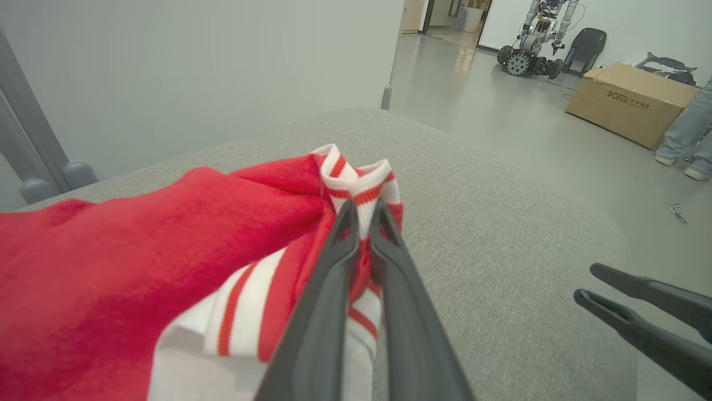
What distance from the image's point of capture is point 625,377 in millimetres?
201

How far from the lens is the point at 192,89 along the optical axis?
580mm

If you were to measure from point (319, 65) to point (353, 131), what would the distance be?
1.547 feet

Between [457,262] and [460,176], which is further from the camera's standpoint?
[460,176]

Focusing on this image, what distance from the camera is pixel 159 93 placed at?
1.763 feet

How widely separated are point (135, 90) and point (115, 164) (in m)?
0.16

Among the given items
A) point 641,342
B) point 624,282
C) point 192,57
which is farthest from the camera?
point 192,57

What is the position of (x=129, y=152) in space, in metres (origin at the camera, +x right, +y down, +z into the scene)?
(-0.475, -0.077, 0.549)

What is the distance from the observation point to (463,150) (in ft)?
1.46

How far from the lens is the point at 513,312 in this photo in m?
0.22

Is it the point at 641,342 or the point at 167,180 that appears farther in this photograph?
the point at 167,180

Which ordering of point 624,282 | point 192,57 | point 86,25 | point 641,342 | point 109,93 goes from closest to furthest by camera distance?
point 641,342
point 624,282
point 86,25
point 109,93
point 192,57

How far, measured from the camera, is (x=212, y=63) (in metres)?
0.58

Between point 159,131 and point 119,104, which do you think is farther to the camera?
point 159,131

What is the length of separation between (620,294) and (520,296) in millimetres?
124

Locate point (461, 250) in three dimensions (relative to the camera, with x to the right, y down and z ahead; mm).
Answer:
(100, 58, 260)

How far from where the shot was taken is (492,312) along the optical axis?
0.704 ft

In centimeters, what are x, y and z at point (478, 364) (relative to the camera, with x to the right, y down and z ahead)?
(8.3, 11.9, 18.1)

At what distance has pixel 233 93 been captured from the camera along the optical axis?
653 millimetres

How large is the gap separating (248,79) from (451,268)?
648mm

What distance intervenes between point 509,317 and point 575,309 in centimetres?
7.8

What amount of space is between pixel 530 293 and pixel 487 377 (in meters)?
0.10

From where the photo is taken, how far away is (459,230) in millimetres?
281
